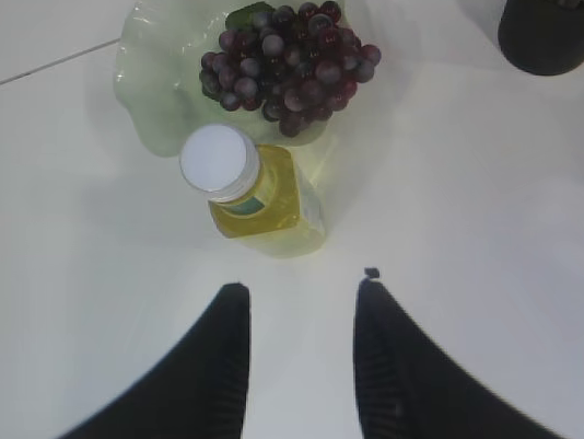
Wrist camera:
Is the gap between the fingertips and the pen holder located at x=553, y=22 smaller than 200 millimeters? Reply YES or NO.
NO
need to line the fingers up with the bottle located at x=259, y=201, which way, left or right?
Left
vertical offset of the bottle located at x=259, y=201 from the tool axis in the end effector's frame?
5.3 centimeters down
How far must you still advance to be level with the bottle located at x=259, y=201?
19.6 centimeters
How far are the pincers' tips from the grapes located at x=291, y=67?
34.3 centimeters
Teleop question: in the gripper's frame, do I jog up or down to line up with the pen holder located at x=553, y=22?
Up
